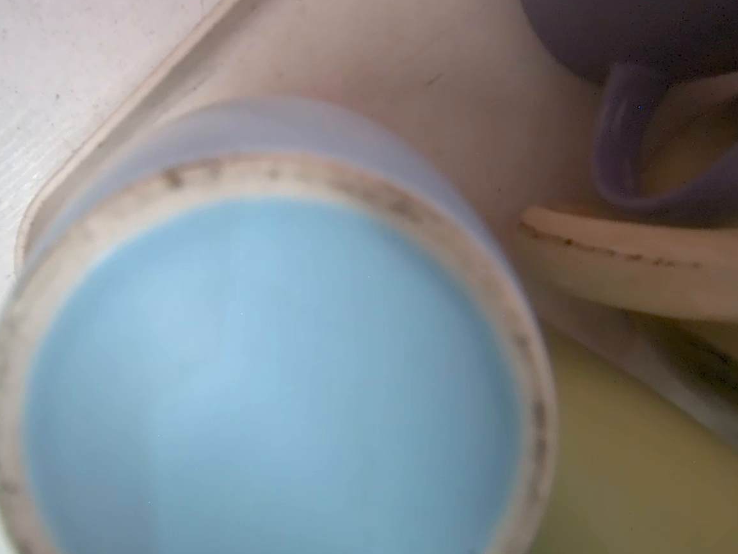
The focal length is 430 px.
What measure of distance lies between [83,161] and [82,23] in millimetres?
39

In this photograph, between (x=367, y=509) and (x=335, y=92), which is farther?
(x=335, y=92)

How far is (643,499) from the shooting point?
9.1 cm

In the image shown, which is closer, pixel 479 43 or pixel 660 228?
pixel 660 228

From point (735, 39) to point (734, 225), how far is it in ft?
0.118

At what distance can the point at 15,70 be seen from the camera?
114 millimetres

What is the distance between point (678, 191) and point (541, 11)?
0.062 m

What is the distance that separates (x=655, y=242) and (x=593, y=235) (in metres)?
0.011

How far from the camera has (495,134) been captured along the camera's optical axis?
0.475 feet

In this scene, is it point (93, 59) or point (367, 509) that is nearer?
point (367, 509)

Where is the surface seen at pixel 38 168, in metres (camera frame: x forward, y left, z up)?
(0.121, 0.108, 0.034)

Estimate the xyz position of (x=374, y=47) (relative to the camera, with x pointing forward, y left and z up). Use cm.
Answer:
(13.2, 0.0, 6.5)

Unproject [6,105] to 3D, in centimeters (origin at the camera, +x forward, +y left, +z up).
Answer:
(11.6, 11.5, 5.2)

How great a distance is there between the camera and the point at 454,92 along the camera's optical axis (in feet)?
0.458

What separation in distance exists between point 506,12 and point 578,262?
7.7 cm

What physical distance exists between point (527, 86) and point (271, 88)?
0.255ft

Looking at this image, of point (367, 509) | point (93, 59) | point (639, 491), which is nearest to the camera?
point (367, 509)

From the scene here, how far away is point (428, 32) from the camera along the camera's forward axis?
5.28 inches

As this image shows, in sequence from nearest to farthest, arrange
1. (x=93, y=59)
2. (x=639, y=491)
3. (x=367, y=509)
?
(x=367, y=509), (x=639, y=491), (x=93, y=59)

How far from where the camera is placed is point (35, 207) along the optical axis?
0.401 ft

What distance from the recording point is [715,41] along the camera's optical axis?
11.0 cm

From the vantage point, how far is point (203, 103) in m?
0.125

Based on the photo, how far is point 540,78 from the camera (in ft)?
0.472
